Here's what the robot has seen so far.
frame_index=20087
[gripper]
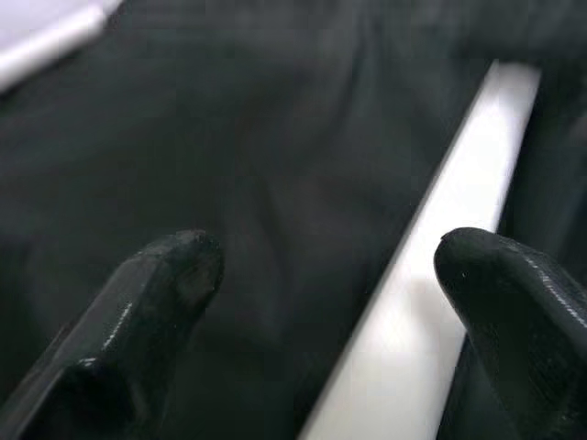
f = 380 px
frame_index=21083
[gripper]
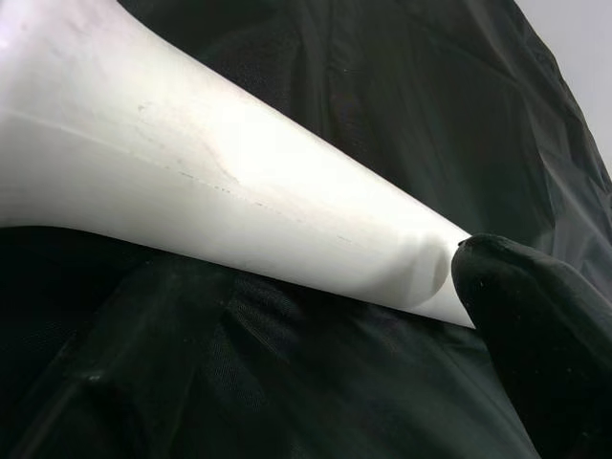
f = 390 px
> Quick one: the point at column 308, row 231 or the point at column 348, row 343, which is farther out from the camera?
point at column 348, row 343
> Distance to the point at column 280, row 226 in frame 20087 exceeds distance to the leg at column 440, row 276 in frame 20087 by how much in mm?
100
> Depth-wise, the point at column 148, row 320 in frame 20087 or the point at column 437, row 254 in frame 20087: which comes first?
point at column 148, row 320 in frame 20087
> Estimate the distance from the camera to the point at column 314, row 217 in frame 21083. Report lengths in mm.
79
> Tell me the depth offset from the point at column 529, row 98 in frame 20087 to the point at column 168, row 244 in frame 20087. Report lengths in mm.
-142
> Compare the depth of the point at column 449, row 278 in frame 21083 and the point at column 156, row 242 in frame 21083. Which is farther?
point at column 449, row 278 in frame 21083
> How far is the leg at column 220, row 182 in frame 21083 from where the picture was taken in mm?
65
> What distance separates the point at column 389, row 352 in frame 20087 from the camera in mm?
117
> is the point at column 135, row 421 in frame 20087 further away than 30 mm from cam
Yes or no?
yes
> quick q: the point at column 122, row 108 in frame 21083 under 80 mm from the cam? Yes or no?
yes
